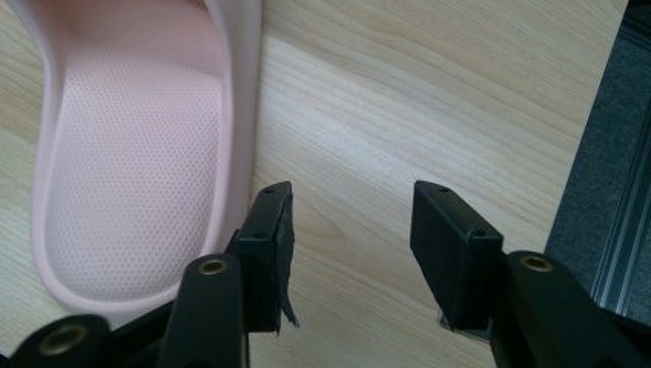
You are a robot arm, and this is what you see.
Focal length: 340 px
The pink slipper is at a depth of 5.6 inches.
